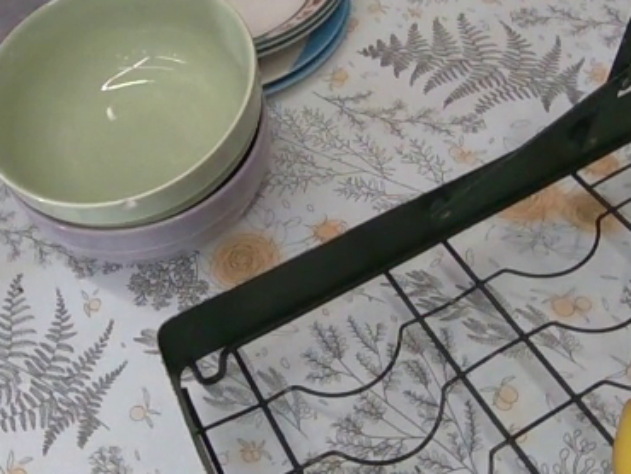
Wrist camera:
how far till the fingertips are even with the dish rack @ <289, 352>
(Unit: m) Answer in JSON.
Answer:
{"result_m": 0.218}
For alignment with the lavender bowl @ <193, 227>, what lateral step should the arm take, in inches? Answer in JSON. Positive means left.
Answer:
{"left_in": 1.7}
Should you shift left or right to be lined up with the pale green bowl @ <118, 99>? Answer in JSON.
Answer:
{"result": "left"}
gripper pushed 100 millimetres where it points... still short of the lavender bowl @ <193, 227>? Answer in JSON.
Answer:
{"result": true}
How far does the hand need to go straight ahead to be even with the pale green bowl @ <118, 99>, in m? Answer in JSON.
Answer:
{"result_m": 0.333}
